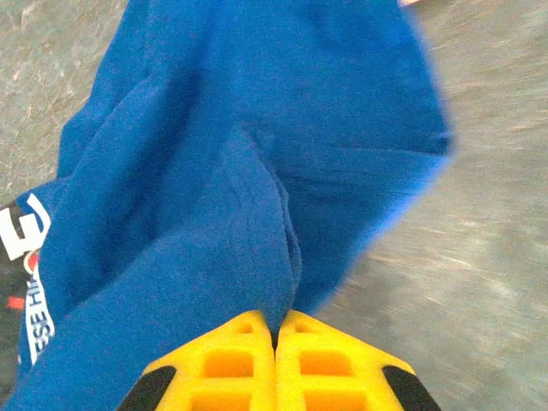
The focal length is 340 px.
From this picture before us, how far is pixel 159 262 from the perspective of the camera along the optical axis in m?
0.157

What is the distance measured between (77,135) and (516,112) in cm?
23.0

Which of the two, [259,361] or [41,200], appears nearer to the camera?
[259,361]

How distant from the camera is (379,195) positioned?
6.32 inches

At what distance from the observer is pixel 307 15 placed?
0.178 metres

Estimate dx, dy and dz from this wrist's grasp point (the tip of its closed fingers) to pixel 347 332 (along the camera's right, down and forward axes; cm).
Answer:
(3.4, 2.9, 7.2)

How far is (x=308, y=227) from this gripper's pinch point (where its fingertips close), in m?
0.079

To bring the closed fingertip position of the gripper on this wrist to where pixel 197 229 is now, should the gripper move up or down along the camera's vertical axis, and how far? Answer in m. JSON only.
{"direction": "up", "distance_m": 0.022}

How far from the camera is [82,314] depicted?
150 millimetres

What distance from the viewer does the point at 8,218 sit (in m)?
0.188

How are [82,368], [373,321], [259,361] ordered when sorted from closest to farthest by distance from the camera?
[259,361] < [82,368] < [373,321]

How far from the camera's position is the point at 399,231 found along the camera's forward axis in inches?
6.52

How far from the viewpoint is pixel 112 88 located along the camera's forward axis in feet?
0.625

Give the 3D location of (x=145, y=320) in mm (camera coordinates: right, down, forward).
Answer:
(-57, 51, 145)

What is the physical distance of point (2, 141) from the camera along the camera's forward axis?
8.42 inches

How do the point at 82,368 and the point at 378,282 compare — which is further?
the point at 378,282

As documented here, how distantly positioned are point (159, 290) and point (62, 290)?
0.182 ft

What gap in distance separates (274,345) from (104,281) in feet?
0.442

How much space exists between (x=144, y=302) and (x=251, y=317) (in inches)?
3.29

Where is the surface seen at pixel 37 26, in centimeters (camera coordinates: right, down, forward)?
(-15.8, -11.5, 21.8)

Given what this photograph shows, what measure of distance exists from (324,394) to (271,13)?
18.5 centimetres

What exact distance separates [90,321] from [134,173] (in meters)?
0.073

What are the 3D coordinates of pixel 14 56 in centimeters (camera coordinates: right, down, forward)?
(-17.3, -9.7, 21.9)

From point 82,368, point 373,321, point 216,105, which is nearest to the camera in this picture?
point 82,368

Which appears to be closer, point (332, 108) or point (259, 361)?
point (259, 361)

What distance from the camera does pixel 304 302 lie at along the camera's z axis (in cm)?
16.5

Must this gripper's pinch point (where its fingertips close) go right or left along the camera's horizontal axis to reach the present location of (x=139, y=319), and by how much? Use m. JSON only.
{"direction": "left", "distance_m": 0.061}
